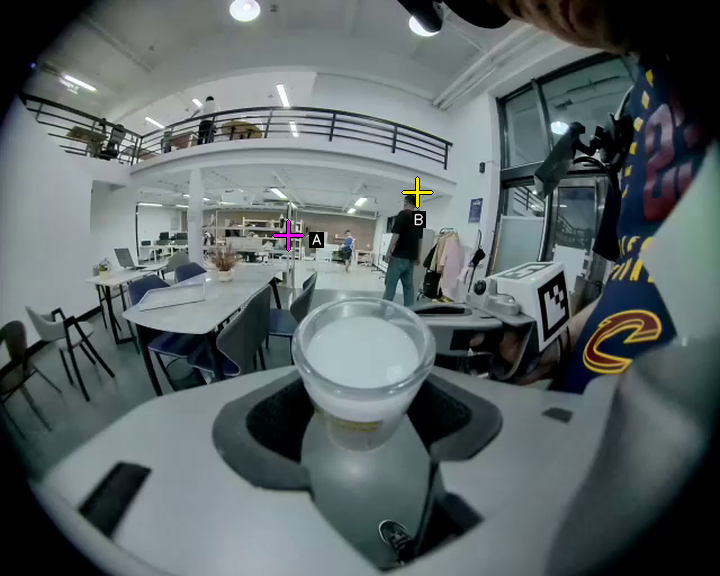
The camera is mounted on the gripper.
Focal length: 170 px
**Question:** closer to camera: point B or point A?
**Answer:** Going with point A.

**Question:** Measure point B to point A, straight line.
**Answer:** approx 3.52m

